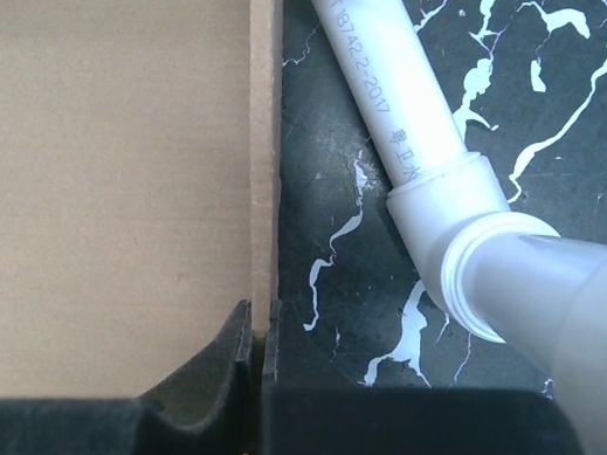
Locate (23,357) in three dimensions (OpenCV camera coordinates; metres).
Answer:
(-0.101, 0.047, 0.179)

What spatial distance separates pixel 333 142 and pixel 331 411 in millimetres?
154

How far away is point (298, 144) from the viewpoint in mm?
181

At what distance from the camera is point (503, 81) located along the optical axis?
0.175 m

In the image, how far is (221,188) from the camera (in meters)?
0.171

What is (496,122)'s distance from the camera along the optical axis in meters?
0.176

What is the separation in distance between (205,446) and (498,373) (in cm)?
15.7

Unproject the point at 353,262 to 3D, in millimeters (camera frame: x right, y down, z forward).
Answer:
(18, 13, 181)

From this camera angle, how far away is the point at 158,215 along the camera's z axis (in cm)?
17.4

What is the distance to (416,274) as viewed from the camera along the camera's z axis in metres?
0.179

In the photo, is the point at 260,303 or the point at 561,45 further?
the point at 561,45

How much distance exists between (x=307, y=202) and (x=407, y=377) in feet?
0.236

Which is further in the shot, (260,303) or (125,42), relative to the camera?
(125,42)

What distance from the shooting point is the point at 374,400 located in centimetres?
3.3

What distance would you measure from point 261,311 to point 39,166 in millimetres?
110

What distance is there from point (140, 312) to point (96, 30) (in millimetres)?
97

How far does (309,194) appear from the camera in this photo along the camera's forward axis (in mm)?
181

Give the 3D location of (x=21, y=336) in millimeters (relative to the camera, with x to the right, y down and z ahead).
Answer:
(-101, 39, 178)

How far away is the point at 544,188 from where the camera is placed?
175 millimetres

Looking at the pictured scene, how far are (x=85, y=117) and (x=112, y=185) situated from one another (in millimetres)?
25

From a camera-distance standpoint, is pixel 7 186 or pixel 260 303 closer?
pixel 260 303
